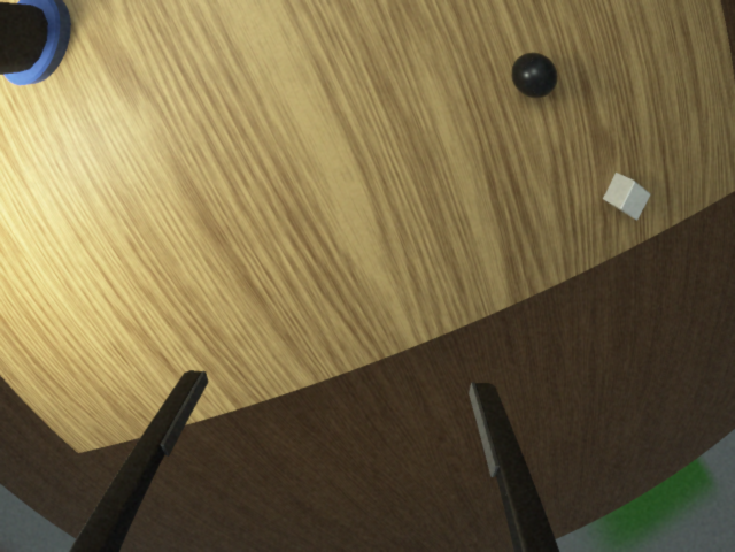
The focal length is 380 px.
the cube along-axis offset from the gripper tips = 24.4 cm
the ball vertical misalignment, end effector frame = up 10.9 cm
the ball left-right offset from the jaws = right 13.3 cm
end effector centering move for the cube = right 26.0 cm, up 1.3 cm
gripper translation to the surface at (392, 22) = right 2.2 cm, up 14.7 cm, forward 23.6 cm
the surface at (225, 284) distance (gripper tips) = 28.6 cm
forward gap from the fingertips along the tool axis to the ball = 21.5 cm
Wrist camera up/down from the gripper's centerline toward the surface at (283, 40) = up
